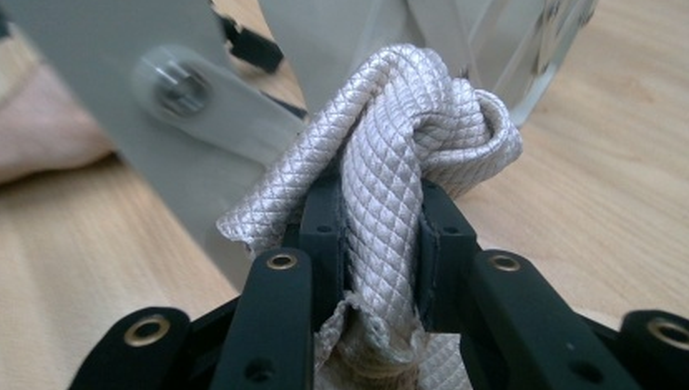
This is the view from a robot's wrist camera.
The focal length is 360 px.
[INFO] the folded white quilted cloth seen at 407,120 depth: 8.6 cm
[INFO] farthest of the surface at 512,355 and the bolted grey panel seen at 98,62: the bolted grey panel seen at 98,62
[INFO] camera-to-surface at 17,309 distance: 19.8 cm
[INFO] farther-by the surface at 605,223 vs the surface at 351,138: 11.1 cm
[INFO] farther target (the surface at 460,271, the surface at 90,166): the surface at 90,166
